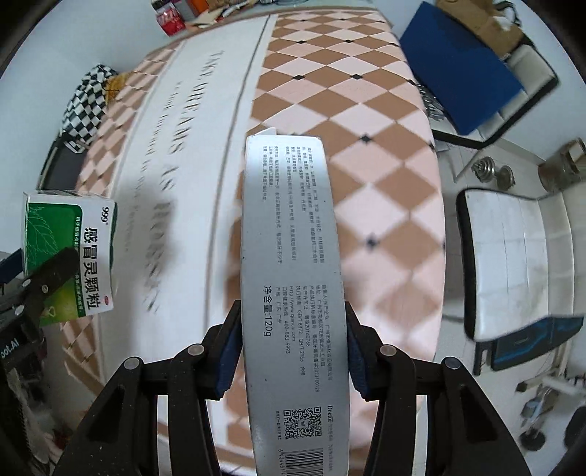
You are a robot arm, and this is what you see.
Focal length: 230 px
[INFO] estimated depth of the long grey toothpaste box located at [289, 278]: 9.8 centimetres
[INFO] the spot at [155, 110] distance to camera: 29.1 centimetres
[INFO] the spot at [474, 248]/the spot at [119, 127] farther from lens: The spot at [474, 248]
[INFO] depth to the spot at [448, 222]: 84.9 centimetres
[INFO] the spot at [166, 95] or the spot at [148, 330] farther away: The spot at [166, 95]
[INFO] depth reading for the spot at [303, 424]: 7.7 centimetres
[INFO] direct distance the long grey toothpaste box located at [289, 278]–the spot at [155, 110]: 40.7 centimetres
